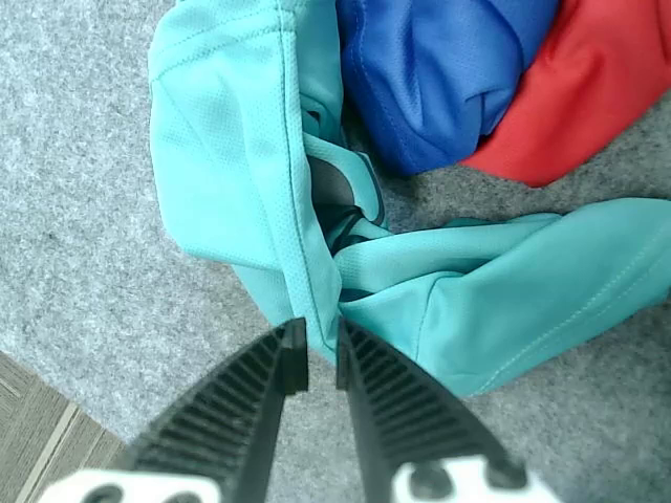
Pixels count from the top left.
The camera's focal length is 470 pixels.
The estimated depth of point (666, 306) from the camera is 20.1 cm.
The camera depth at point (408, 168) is 20.9 cm.
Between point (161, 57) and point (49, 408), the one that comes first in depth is point (161, 57).
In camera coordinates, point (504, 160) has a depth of 18.5 cm.
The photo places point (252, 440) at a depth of 8.7 cm.
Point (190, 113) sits 18.4 cm from the camera.
